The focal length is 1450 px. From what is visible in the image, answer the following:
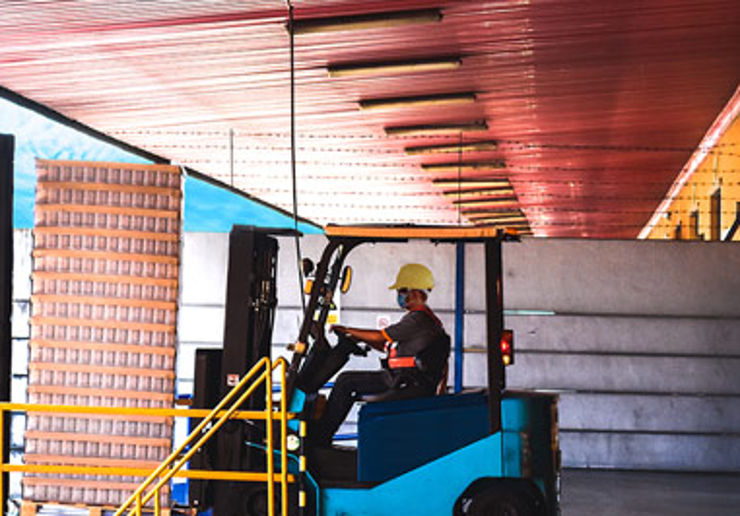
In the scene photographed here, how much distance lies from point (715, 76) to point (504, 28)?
4.71m

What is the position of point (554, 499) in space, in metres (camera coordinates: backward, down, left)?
(-10.51, 1.76, -1.34)

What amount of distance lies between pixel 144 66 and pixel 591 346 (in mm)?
6415

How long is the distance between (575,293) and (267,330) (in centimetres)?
772

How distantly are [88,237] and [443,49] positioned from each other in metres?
7.58

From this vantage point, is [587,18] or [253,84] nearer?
[587,18]

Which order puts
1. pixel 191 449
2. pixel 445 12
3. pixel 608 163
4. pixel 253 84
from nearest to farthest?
pixel 191 449 → pixel 445 12 → pixel 253 84 → pixel 608 163

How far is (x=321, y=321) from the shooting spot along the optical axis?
403 inches

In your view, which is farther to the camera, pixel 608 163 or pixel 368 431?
pixel 608 163

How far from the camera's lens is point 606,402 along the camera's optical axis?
17.8 metres

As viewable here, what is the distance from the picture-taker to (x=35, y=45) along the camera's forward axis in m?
16.1

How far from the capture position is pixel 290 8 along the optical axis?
14.7m

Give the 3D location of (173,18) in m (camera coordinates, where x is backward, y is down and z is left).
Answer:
(-15.21, -2.51, 2.05)

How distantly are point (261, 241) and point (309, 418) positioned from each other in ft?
4.60

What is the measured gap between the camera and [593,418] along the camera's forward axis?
58.3 ft

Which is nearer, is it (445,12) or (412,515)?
(412,515)

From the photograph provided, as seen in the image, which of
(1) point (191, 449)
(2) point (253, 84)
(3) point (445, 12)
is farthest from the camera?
(2) point (253, 84)

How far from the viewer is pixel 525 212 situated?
37.3 metres

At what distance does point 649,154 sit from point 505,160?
8.93 ft

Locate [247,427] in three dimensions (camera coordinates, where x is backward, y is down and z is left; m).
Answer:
(-10.48, 1.23, 0.89)

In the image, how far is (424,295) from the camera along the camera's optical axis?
10.4 metres

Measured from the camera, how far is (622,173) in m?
29.9

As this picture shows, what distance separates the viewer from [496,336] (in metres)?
10.3
